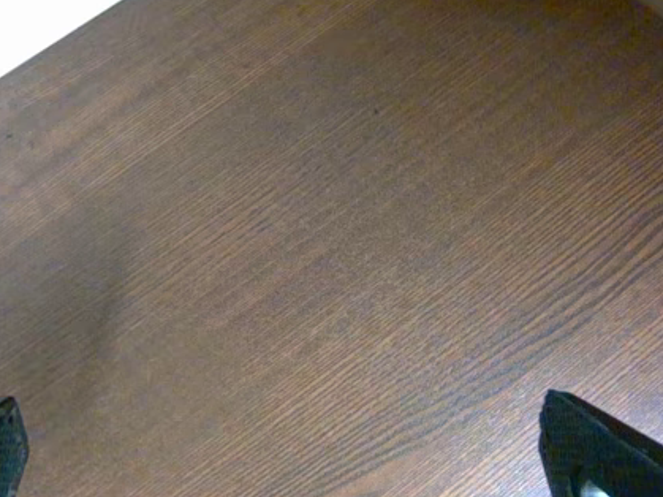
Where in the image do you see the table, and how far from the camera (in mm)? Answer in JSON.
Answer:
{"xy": [290, 225], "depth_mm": 348}

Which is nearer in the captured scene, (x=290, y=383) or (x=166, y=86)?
(x=290, y=383)

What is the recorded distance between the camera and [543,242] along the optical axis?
0.342 metres

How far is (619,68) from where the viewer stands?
38.6cm

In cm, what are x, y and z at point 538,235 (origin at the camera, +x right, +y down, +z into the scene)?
(13.0, -0.9, 34.4)

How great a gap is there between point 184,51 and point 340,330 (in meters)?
0.254

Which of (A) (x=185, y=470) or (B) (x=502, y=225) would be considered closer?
(A) (x=185, y=470)

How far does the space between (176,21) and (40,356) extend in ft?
0.928

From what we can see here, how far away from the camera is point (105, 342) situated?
0.321m

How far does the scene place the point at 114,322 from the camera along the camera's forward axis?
12.83 inches

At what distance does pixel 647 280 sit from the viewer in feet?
1.094

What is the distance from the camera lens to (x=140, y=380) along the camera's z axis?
0.313 meters

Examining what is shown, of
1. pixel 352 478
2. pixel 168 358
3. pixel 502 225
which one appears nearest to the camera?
pixel 352 478

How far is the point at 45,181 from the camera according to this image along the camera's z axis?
36.1 cm

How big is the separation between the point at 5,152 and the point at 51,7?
12.2cm

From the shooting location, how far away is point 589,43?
0.394 m

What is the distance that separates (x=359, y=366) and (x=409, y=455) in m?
0.055

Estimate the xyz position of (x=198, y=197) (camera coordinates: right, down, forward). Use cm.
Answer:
(-9.5, -3.7, 35.5)
